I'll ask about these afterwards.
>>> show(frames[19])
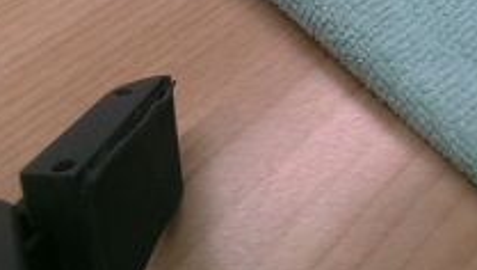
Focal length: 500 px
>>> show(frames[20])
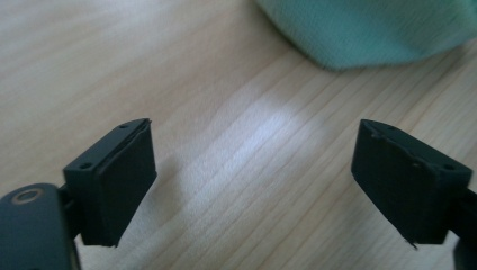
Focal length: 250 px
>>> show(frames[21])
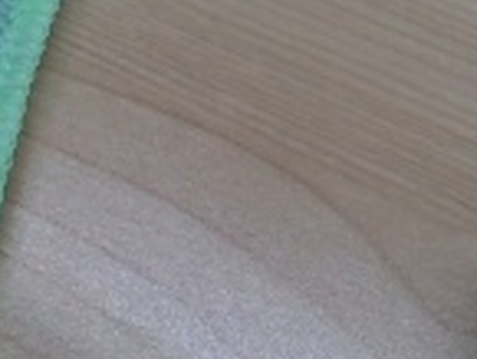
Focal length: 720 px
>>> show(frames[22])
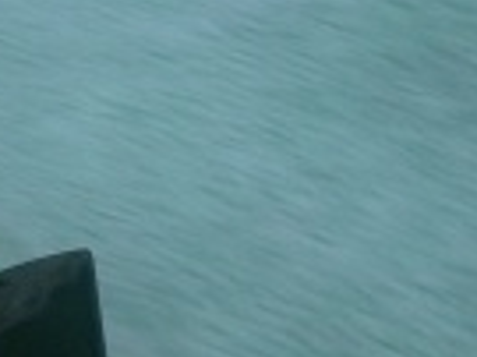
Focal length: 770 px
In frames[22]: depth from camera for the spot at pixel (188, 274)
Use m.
About 0.136 metres.

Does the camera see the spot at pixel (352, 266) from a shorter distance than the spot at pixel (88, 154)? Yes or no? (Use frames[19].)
No.

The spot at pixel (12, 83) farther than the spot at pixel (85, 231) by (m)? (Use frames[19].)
About 0.053 metres.

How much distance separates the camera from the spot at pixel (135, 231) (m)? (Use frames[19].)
About 0.079 metres.

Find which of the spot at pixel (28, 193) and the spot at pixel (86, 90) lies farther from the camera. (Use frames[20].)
The spot at pixel (86, 90).

